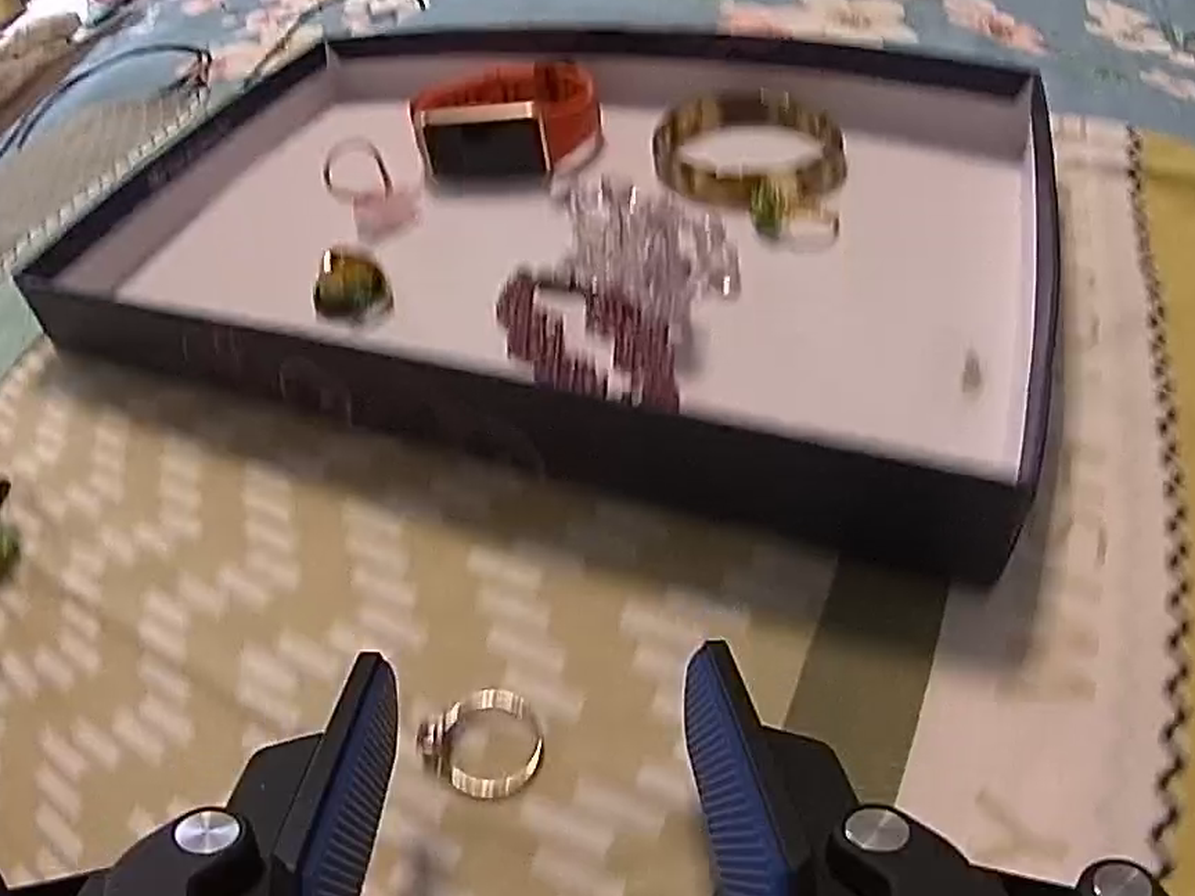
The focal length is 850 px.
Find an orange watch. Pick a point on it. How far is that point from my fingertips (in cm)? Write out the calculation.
Where the fingertips would meet: at (543, 699), depth ~ 12.9 cm
Orange watch: at (519, 121), depth ~ 25.8 cm
Forward = object depth - fingertip depth = 25.8 - 12.9 = 12.9 cm
Right of the fingertips ~ -0.6 cm
Down from the fingertips ~ -14.7 cm
Distance = sqrt(forward**2 + right**2 + down**2) = sqrt(12.9**2 + (-0.6)**2 + (-14.7)**2) = 19.6 cm
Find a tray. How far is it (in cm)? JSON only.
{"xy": [950, 265], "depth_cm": 20.9}
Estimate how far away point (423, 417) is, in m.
0.188
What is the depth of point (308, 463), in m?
0.204
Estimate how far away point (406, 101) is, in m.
0.342
